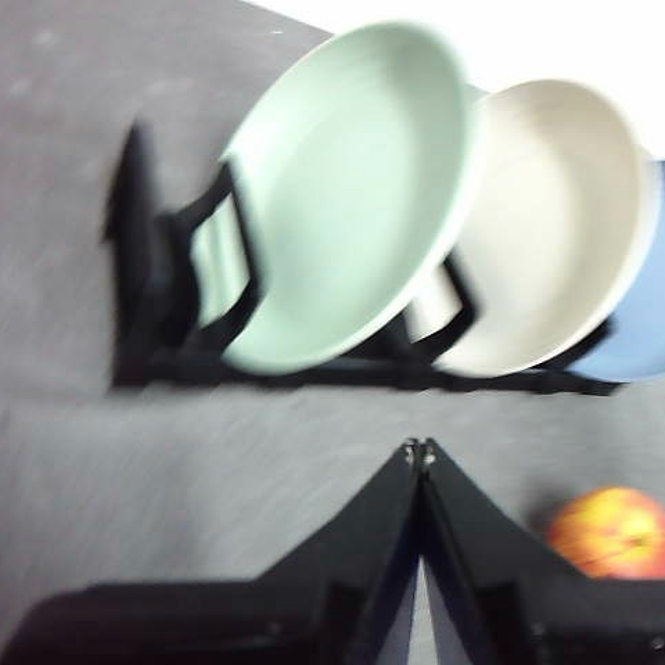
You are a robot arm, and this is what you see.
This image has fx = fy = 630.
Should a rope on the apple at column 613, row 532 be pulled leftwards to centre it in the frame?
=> Yes.
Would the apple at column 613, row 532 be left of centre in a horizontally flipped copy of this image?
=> Yes.
